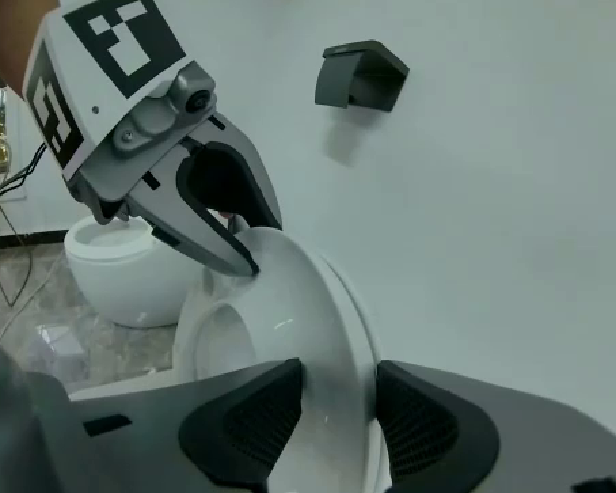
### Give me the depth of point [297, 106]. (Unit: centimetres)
66.3 cm

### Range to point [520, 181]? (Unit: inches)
7.1 in

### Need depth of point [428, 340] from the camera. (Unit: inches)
11.6 in

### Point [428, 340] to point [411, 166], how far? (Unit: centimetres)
31.3 cm

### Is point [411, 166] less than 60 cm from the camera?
yes

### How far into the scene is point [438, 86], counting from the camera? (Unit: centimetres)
26.5 cm

